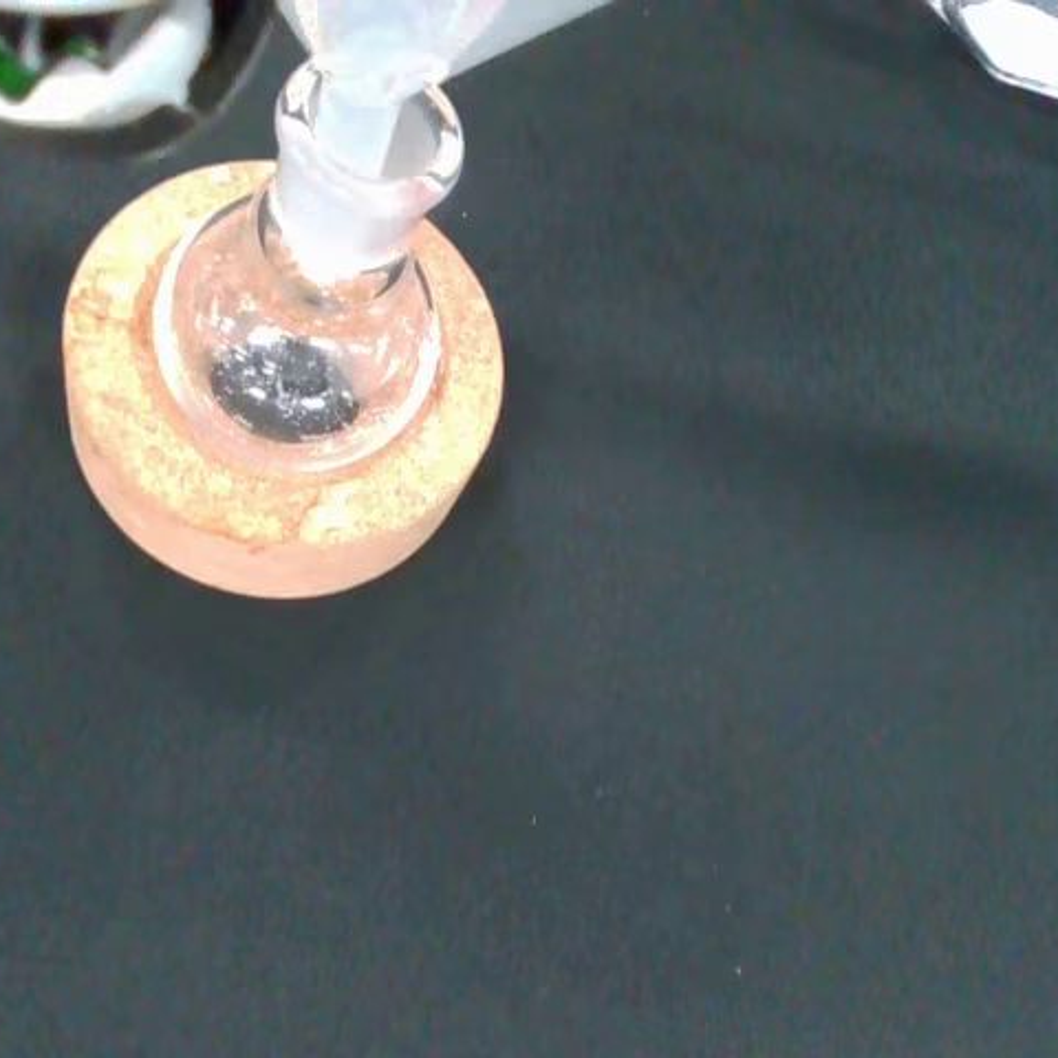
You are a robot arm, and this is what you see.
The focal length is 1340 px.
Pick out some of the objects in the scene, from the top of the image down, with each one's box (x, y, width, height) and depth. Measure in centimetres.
1. clear glass flask: [152, 62, 311, 414], 22.4 cm
2. cork ring stand: [64, 163, 439, 434], 22.9 cm

